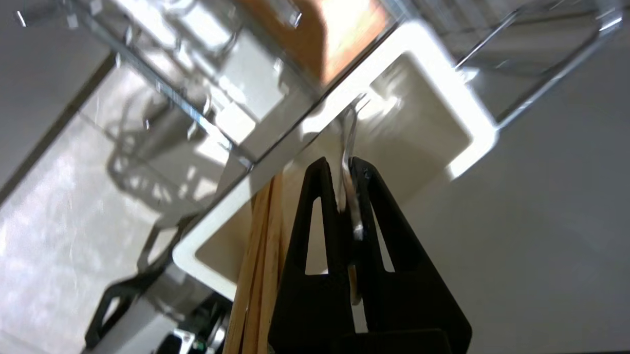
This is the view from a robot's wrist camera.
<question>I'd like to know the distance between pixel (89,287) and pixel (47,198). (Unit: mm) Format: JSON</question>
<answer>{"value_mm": 236}</answer>
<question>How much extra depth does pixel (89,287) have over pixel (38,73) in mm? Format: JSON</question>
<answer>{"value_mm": 110}</answer>
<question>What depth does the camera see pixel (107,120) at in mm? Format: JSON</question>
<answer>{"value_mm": 737}</answer>
